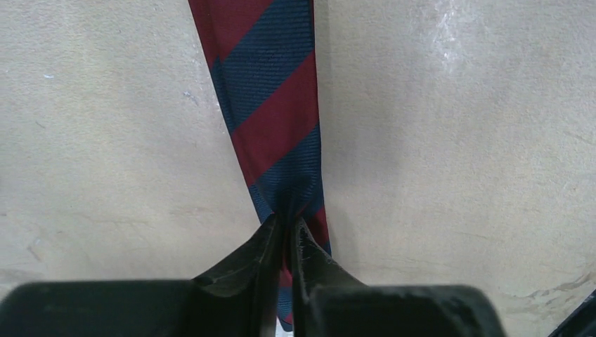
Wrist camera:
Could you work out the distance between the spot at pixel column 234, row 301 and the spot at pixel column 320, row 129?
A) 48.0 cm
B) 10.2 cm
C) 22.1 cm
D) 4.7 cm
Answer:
B
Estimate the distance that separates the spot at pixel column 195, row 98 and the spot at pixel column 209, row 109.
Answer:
0.7 cm
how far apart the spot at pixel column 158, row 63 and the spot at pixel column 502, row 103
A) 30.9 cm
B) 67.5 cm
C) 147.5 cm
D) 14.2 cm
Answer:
D
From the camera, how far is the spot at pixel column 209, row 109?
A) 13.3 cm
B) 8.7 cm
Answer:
A
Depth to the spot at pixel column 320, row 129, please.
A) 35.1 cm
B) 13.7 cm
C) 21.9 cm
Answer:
B
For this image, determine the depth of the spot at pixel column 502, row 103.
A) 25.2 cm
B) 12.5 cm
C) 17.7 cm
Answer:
B
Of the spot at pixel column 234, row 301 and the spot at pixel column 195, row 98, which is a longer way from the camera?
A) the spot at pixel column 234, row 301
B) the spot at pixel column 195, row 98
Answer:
B
